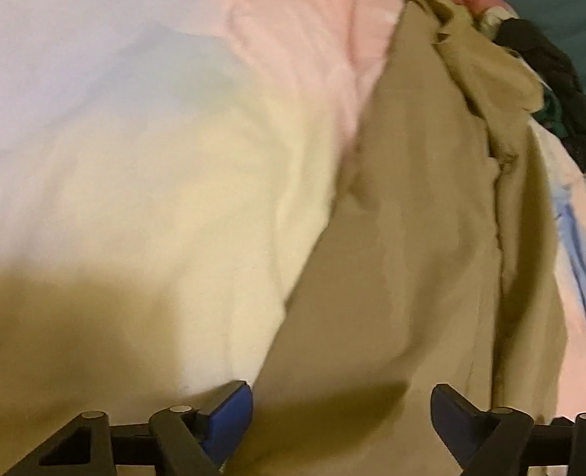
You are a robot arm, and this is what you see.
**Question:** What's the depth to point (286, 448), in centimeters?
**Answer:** Roughly 14.3 centimeters.

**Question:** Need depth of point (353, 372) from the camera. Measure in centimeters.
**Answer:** Roughly 17.2 centimeters.

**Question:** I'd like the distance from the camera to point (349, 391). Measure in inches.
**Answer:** Roughly 6.5 inches.

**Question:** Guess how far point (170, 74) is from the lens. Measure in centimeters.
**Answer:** Roughly 18.5 centimeters.

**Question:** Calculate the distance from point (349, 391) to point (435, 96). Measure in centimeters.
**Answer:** Roughly 26.2 centimeters.

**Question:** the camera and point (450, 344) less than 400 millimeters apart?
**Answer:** Yes.

